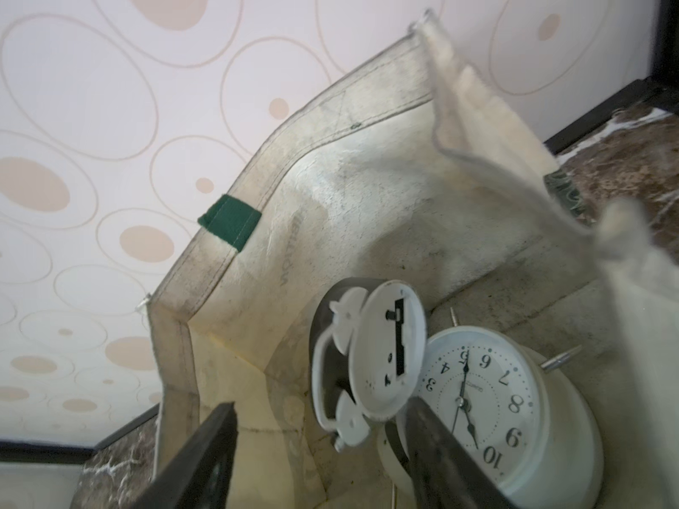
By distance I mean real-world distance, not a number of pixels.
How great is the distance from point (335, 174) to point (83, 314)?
0.417 meters

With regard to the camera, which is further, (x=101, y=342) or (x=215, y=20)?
(x=101, y=342)

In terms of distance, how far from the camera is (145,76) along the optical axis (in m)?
0.220

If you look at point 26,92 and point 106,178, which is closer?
point 26,92

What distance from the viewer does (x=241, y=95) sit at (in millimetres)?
246

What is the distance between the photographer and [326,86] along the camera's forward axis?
0.257 metres

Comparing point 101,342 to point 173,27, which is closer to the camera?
point 173,27

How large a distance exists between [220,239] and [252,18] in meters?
0.160

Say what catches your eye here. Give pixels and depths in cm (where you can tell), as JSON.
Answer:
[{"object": "bigger white clock", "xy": [487, 405], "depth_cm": 18.7}, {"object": "bag", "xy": [354, 185], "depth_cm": 24.5}, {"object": "twin-bell alarm clock", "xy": [368, 356]}]

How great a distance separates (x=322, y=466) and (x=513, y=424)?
20.4 centimetres

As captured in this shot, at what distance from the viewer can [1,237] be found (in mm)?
280

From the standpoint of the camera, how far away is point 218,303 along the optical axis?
227 millimetres

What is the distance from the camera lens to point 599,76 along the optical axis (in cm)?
30.6

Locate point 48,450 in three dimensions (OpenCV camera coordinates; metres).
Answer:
(-0.666, 0.419, 0.607)

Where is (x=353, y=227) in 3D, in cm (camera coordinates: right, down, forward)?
(1.2, -2.4, 27.0)

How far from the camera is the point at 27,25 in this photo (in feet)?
0.600

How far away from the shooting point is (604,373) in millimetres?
214

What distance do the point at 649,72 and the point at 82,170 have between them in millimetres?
572
